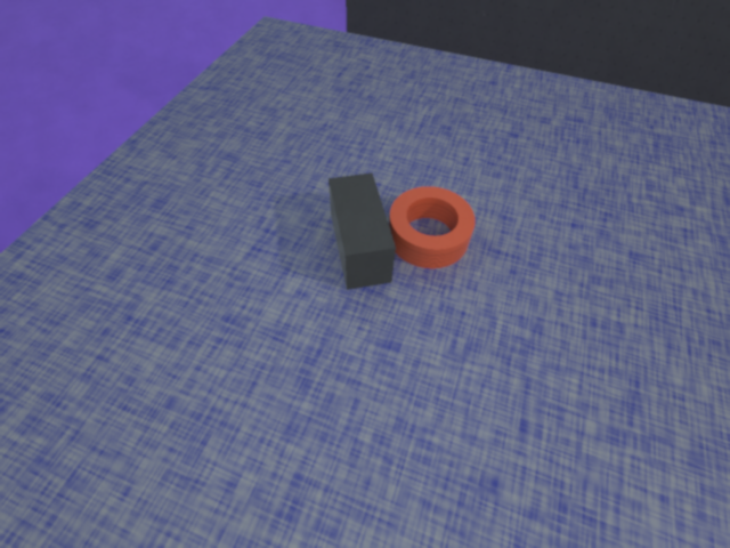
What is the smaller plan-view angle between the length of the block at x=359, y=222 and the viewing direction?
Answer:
12°
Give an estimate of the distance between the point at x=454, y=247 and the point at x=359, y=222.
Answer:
5.7 cm
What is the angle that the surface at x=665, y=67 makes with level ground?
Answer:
90°
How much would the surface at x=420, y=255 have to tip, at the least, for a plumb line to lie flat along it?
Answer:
0°
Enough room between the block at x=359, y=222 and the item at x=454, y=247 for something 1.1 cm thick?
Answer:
No
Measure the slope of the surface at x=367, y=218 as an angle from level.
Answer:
0°
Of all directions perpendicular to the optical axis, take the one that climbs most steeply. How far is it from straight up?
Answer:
55°
